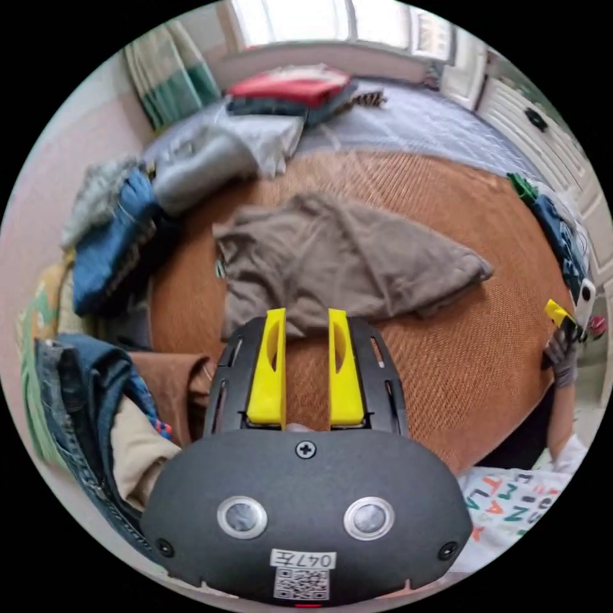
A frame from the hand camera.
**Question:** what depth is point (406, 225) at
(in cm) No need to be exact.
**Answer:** 32

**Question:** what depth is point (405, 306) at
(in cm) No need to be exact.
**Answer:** 27

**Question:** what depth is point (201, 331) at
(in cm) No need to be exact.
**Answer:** 29

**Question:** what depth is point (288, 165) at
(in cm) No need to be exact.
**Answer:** 38

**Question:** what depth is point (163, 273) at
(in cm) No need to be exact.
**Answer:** 33

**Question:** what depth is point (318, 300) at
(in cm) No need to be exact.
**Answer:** 29

